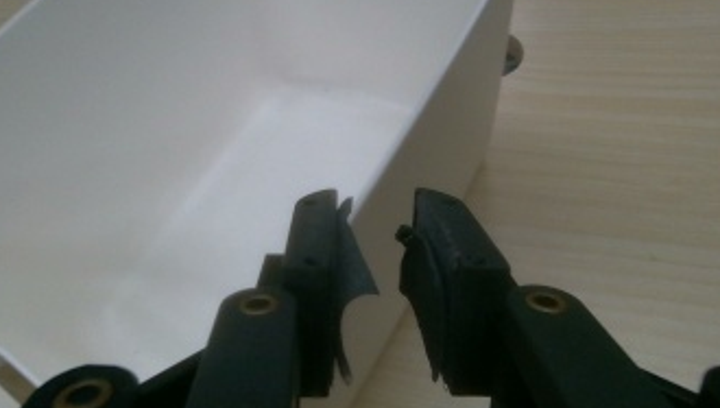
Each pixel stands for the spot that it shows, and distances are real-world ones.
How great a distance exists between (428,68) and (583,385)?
254 mm

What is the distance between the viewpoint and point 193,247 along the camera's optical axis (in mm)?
280

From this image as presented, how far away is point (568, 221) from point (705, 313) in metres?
0.074

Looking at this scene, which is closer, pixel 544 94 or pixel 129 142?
pixel 129 142

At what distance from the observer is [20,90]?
0.694 ft

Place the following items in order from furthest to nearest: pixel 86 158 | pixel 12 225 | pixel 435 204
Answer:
1. pixel 86 158
2. pixel 12 225
3. pixel 435 204

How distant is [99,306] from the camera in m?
0.265

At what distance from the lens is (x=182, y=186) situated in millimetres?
296

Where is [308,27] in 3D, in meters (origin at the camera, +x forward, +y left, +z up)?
(0.305, 0.034, 0.115)

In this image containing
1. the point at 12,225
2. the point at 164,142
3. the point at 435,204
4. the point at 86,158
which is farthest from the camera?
the point at 164,142

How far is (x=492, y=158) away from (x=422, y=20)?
0.303 ft

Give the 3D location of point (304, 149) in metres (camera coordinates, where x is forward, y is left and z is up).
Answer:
(0.306, 0.036, 0.035)

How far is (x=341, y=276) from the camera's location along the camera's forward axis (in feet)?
0.275

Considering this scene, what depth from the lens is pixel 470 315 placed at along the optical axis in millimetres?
76

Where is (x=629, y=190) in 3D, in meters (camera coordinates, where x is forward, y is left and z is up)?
(0.273, -0.150, 0.007)

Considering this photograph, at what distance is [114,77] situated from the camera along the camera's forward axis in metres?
0.246

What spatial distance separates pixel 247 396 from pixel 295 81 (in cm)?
29.8

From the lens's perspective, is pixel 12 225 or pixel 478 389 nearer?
pixel 478 389

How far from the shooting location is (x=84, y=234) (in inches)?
10.11

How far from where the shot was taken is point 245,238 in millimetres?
279

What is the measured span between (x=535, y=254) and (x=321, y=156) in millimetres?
138

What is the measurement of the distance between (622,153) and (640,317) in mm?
98

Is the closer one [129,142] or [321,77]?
[129,142]
